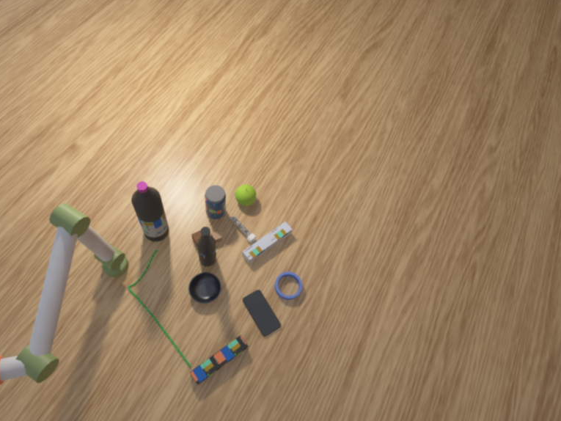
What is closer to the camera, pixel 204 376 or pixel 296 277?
pixel 204 376

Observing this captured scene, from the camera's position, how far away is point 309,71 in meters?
1.936

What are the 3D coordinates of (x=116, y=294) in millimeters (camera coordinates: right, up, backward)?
(-536, -275, -1357)

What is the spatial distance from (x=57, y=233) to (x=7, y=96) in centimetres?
101.1

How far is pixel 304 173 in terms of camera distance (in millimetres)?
1668

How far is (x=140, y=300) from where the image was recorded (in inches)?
53.24

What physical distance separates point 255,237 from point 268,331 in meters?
0.328

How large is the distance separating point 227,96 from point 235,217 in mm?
602

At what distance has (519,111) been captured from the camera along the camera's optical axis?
1.984m

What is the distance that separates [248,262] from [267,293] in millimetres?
124

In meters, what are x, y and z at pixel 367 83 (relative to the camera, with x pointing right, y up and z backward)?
(0.405, 0.593, -1.945)

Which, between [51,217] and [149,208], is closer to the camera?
[51,217]

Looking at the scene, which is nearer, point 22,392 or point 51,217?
point 51,217

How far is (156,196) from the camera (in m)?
1.260

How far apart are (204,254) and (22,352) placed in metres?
0.556

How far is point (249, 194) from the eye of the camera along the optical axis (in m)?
1.513

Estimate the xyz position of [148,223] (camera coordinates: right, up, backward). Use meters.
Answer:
(-0.423, -0.041, -1.325)

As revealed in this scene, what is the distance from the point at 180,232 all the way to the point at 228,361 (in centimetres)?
48.0

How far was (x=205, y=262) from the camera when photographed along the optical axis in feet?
4.612

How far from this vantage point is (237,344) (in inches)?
51.16

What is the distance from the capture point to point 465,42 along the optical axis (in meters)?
2.176
